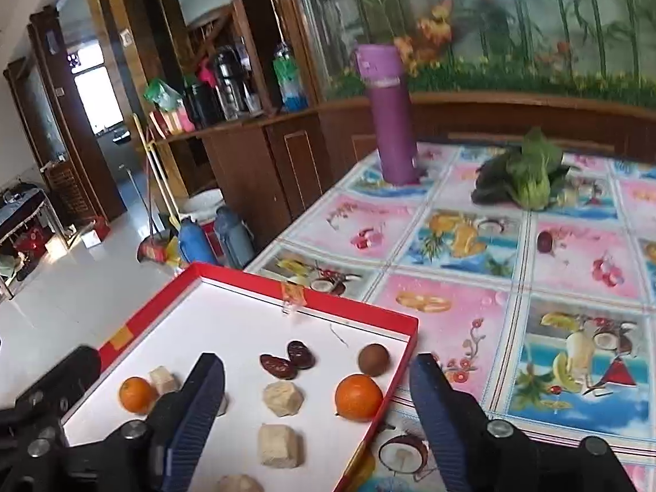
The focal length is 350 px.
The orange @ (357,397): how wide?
The orange @ (357,397) has a width of 1.3 in.
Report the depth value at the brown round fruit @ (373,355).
The camera sees the brown round fruit @ (373,355) at a depth of 10.3 in.
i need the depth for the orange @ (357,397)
The orange @ (357,397) appears at a camera distance of 8.6 in.
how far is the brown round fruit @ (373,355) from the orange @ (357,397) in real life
The actual distance between the orange @ (357,397) and the brown round fruit @ (373,355) is close to 1.9 in.
